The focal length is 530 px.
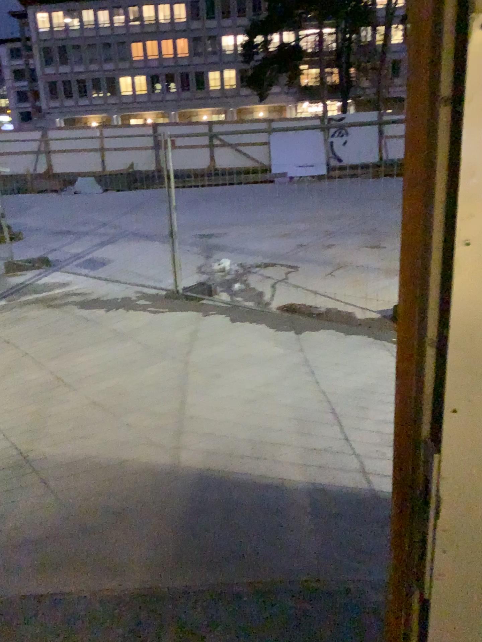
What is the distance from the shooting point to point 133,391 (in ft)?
12.1

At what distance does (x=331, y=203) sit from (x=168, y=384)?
2224mm

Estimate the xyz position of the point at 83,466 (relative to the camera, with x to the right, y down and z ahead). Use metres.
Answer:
(-0.81, 0.78, 2.73)

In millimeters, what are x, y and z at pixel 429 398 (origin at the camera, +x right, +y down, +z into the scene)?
(230, 103, 646)

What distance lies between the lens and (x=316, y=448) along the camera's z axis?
2768mm

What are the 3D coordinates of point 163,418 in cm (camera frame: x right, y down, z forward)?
(-47, 64, 323)

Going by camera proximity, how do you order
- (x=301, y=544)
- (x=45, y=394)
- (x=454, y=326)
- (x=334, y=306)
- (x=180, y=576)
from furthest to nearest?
(x=334, y=306)
(x=45, y=394)
(x=301, y=544)
(x=180, y=576)
(x=454, y=326)

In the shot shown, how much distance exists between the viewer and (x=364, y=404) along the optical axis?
3223 millimetres

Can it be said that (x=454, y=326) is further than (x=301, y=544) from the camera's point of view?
No

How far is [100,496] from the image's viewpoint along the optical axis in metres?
2.45

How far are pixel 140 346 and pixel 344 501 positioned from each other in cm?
269

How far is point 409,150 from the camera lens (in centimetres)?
63

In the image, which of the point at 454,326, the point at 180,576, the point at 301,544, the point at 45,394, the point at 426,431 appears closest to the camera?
the point at 454,326

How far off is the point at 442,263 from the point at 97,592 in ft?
5.90

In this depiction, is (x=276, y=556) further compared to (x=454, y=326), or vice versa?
(x=276, y=556)

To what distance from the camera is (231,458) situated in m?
2.72

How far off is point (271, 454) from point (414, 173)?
2298 mm

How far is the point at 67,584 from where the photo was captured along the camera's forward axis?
6.28ft

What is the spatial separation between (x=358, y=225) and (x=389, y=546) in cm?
403

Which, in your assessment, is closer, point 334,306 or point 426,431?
point 426,431

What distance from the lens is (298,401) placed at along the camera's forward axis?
3342 mm

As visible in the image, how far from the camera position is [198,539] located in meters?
2.12

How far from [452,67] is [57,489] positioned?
2.52 metres
